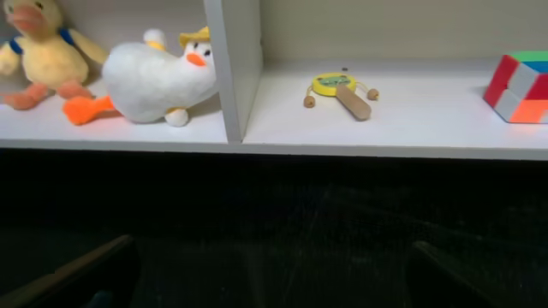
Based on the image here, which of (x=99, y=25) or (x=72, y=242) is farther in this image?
(x=99, y=25)

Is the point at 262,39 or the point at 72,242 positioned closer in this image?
the point at 72,242

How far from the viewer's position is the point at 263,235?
27.4cm

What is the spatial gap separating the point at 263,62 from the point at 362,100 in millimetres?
147

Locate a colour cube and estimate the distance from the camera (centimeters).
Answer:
[521, 85], 23.9 centimeters

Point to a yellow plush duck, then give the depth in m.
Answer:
[37,53], 0.316 m

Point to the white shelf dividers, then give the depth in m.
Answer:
(234, 68), 0.221 m

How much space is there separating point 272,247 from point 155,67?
19.3 centimetres

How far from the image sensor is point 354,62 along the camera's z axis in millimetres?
360

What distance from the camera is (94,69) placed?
0.341m

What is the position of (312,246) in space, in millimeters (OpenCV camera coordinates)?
(36, 84, 262)

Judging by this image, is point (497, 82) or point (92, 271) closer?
point (92, 271)

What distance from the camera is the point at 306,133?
0.847 ft

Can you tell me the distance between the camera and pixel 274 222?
0.283 m

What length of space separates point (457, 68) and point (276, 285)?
0.327 metres

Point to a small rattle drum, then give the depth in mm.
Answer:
[341, 92], 290 mm

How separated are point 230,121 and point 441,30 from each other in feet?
0.945

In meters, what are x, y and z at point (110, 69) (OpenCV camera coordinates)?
(-0.143, -0.076, 0.241)

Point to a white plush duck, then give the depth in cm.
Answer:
[158,79], 24.0 cm

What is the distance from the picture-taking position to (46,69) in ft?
1.037

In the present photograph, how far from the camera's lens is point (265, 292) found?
236 mm

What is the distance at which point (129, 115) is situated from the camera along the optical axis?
268 mm
